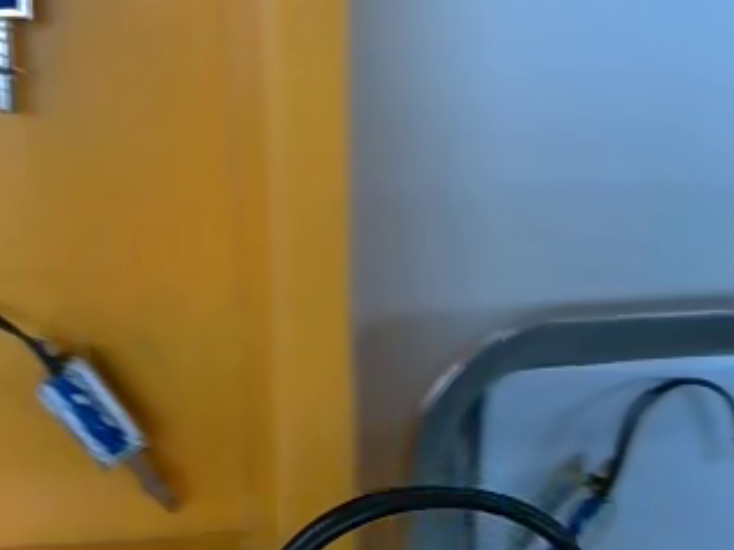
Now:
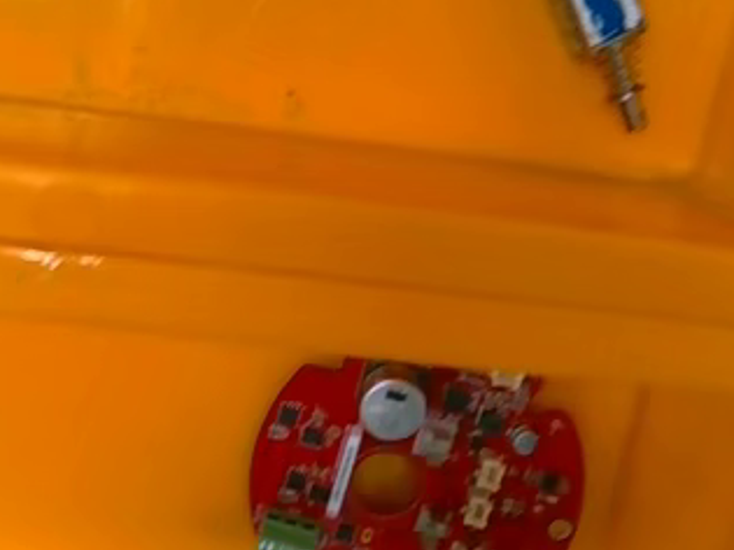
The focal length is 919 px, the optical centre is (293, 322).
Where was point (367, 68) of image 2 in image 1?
out of view
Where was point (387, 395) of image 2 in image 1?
out of view
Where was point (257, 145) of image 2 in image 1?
out of view
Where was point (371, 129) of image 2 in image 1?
out of view
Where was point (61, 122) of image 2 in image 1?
out of view
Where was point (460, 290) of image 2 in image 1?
out of view
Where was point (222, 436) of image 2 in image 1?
out of view
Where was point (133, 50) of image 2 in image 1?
out of view
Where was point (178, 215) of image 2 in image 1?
out of view
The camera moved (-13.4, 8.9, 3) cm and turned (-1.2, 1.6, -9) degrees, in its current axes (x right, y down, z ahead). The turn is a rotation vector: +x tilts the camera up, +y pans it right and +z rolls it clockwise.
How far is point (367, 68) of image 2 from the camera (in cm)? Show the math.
Same point in image 1: out of view, so can't triangulate
Depth ≈ 22.7 cm
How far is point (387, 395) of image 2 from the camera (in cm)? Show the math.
Same point in image 1: out of view, so can't triangulate
Depth ≈ 23.1 cm
